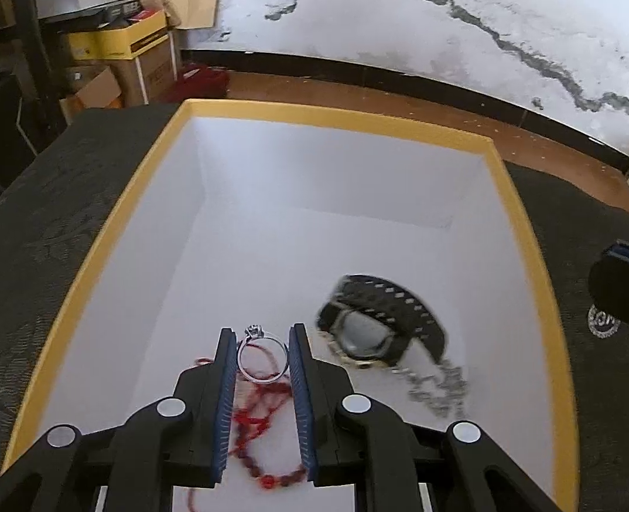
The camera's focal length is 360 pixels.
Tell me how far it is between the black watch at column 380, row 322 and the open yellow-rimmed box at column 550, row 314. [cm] about 10.1 cm
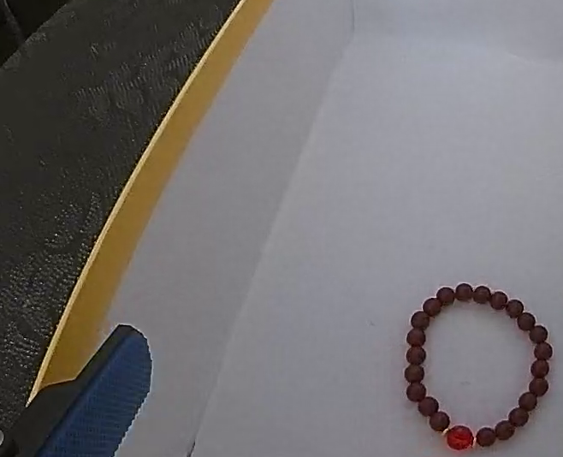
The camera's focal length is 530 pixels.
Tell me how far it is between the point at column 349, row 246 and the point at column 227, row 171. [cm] about 7.3 cm
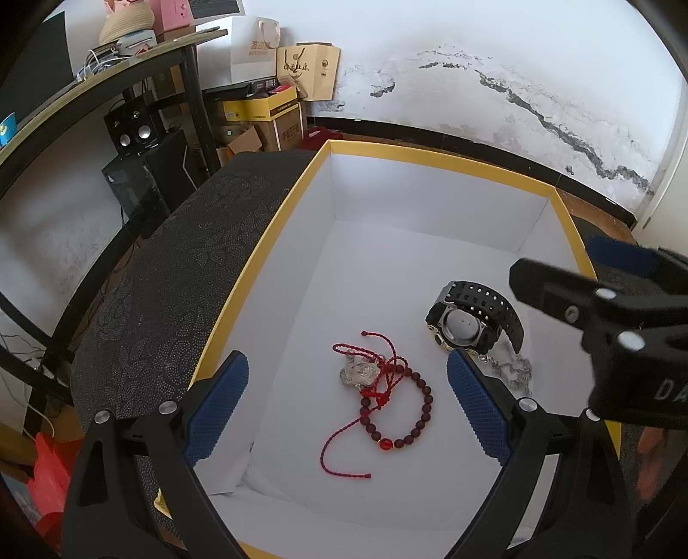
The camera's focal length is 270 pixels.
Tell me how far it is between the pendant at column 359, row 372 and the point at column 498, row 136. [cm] about 155.4 cm
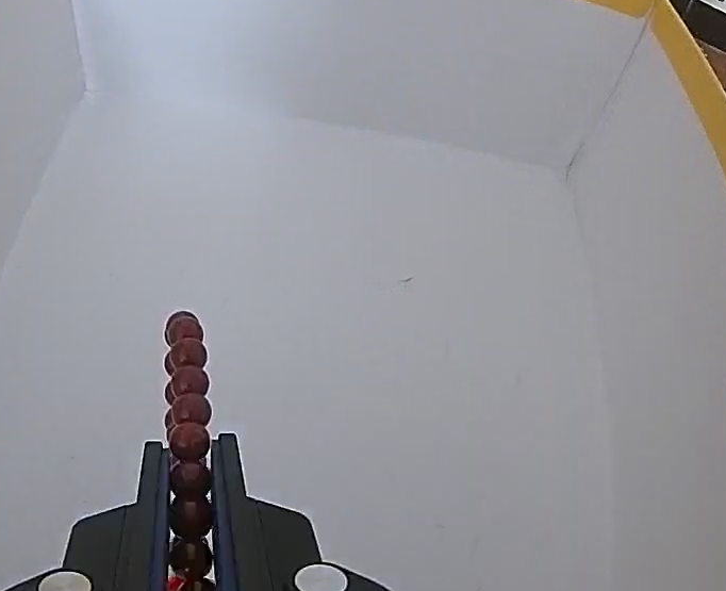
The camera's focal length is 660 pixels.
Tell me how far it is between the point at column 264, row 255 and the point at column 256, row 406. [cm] about 6.1 cm
